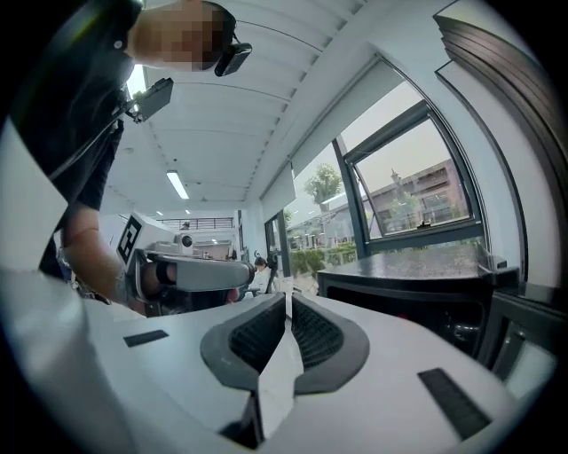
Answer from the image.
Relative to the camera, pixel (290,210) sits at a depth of 2323mm.
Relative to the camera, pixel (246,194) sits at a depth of 3928mm.
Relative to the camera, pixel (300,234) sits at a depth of 2108mm.
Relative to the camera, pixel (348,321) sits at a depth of 61mm.
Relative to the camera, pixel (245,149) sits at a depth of 2145mm.
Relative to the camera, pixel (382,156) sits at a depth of 895mm.
